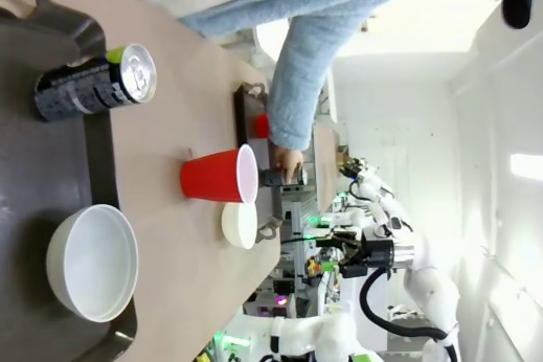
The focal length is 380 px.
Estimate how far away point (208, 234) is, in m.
0.714
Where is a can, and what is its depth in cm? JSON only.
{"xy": [93, 85], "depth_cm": 29.9}
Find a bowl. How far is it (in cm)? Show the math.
Position in the image: (93, 253)
Edge pixels: (92, 206), (92, 320)
Span in the image = 320 - 206 = 114 px
Actual span ≈ 10.9 cm
Depth = focal length * actual span / span in the image = 380 * 10.9 / 114 = 36.3 cm
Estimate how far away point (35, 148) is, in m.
0.343
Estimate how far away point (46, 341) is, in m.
0.351
